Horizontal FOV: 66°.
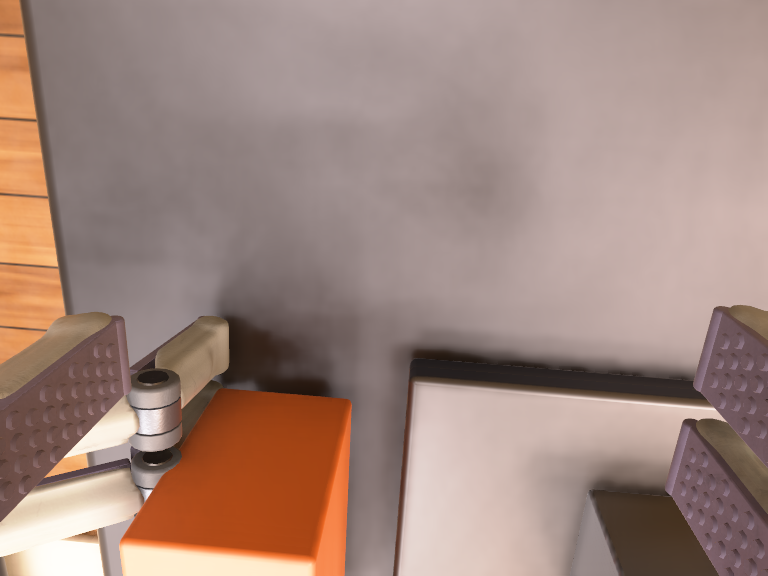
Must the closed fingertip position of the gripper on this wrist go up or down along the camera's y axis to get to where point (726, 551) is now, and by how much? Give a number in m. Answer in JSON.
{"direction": "down", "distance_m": 0.029}

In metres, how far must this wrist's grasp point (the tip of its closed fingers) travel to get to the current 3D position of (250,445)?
0.08

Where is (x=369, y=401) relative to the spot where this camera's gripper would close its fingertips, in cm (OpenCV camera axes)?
(-1.0, 2.6, 10.9)

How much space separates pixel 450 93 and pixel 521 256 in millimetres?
62

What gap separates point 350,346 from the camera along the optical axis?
9.07 inches

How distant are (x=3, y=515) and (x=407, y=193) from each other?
0.15 meters

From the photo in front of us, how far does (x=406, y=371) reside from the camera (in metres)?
0.23

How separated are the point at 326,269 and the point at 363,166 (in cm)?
4.0

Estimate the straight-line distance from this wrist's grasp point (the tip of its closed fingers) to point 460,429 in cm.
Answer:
9.9

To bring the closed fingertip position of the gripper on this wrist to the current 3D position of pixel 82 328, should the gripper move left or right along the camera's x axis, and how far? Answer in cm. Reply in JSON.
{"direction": "left", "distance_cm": 6.4}

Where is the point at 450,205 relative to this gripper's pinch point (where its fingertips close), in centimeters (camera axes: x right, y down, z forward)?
(1.9, -4.8, 7.9)

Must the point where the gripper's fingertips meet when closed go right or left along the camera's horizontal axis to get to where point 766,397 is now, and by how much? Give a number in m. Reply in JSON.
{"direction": "right", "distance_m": 0.060}

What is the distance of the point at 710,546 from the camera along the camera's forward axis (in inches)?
4.46

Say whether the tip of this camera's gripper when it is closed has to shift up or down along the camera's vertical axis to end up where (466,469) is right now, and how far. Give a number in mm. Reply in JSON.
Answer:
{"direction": "down", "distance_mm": 50}

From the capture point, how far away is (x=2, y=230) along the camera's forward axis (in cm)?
106.8

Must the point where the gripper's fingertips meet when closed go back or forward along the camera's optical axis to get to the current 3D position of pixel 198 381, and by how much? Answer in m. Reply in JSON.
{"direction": "forward", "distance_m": 0.062}

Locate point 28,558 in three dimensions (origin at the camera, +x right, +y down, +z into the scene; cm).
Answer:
(-80.0, 60.9, 134.1)

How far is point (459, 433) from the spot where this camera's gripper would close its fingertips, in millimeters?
100

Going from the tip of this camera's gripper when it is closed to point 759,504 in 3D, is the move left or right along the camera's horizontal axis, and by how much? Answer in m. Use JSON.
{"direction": "right", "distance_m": 0.061}

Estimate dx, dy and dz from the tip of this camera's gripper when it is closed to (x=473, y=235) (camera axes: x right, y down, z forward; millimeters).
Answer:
(28, -38, 82)
